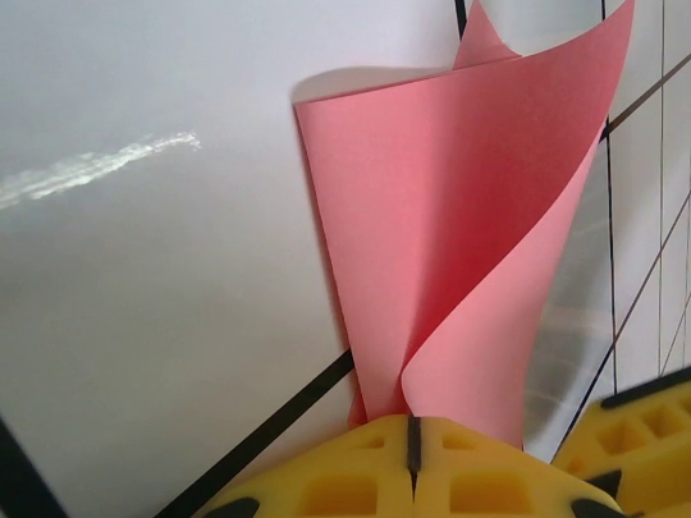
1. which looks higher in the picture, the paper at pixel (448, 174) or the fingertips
The paper at pixel (448, 174)
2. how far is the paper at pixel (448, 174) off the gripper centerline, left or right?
Right 0.6 centimetres
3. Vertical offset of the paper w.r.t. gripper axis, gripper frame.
Up 4.3 centimetres
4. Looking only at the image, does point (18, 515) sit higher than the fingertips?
No
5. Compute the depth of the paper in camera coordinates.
Around 9.9 centimetres
